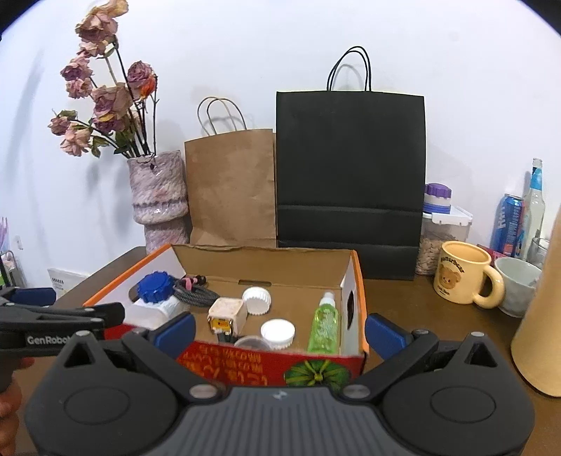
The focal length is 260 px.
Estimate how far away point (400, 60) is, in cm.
38.8
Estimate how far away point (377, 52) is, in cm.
39.2
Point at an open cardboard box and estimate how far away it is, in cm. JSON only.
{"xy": [358, 291], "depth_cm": 29.3}
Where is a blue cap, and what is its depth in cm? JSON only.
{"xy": [154, 281], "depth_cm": 32.6}
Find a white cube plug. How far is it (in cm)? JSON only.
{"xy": [227, 314], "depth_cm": 31.4}
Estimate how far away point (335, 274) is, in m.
0.42
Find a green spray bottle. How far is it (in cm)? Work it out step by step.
Location: (325, 324)
Edge pixels: (311, 323), (339, 323)
Size in the image = 339 − 311 = 28 px
True size ≈ 3.4 cm
Distance from the camera = focal length × true size / size in the image = 260 × 3.4 / 28 = 31.6 cm
